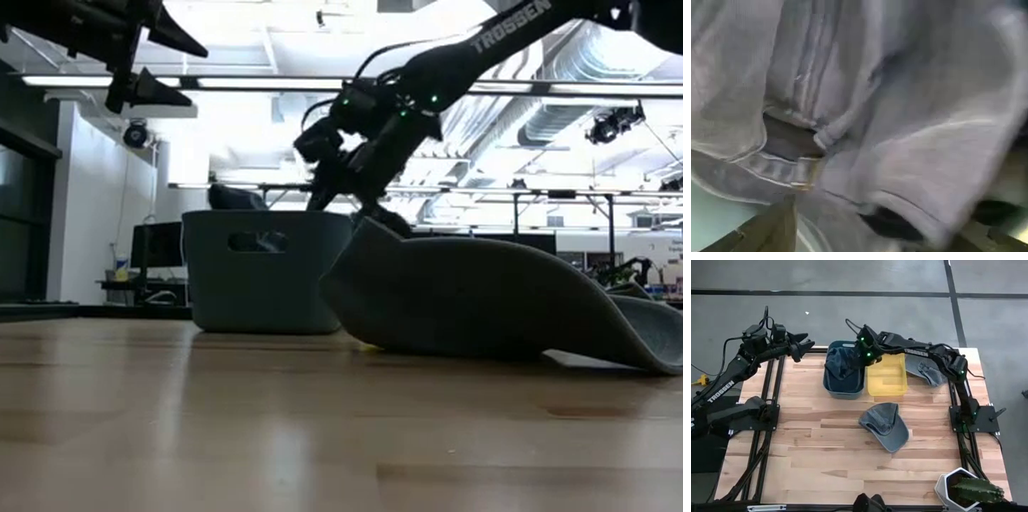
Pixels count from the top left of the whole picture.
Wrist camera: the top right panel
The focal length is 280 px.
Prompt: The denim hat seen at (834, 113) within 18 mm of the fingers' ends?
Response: no

